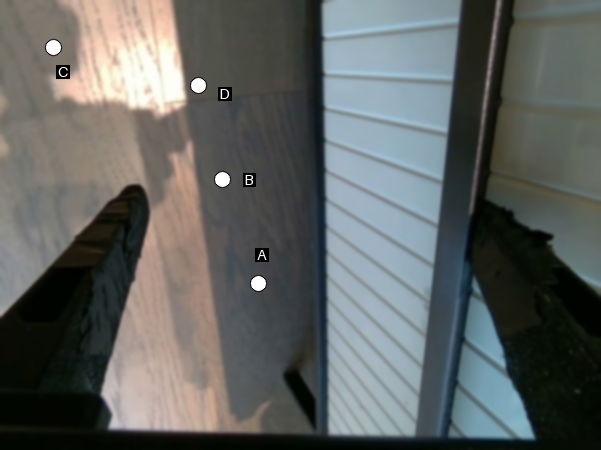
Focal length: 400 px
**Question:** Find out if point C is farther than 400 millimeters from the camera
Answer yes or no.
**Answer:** No

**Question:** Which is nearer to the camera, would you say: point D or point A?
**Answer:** Point D

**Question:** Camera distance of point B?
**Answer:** ~364 millimeters

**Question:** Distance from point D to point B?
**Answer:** ~84 millimeters

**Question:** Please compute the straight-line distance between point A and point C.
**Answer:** ~274 millimeters

